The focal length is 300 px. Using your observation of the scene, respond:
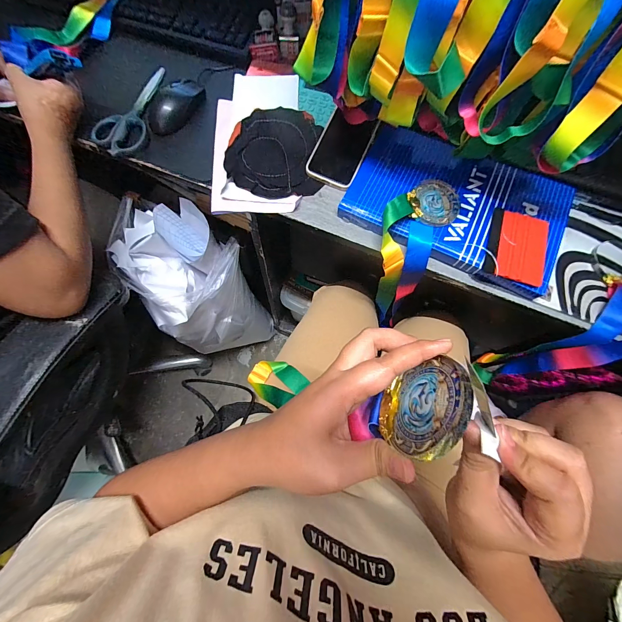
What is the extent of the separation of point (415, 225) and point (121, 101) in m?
0.53

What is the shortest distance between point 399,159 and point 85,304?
0.49 metres

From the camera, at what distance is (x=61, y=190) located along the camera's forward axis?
0.41 metres

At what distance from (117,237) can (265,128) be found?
36.3 cm

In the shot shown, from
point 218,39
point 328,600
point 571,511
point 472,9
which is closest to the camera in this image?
point 571,511

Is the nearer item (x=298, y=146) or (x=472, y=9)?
(x=472, y=9)

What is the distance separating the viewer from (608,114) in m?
0.28

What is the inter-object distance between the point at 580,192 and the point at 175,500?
25.55 inches

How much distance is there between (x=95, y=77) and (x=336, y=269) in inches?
22.12

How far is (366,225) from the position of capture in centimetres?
42.8

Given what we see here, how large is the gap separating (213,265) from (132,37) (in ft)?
1.44

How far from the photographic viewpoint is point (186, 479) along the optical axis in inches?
9.29

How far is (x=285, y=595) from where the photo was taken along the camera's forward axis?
0.18m

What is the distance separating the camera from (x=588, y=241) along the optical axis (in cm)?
43.4

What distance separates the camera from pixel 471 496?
19.8 cm

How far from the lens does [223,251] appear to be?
576mm

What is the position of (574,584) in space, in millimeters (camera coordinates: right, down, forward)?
(414, 428, 478)

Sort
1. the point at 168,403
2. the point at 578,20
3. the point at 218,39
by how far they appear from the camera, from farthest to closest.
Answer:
the point at 168,403
the point at 218,39
the point at 578,20

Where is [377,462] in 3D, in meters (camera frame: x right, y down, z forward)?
(0.042, 0.096, 0.192)

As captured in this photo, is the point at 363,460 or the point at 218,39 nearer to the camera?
the point at 363,460

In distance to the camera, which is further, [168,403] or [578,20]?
[168,403]

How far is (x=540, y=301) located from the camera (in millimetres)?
402

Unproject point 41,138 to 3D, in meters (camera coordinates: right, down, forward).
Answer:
(-0.366, -0.235, 0.414)
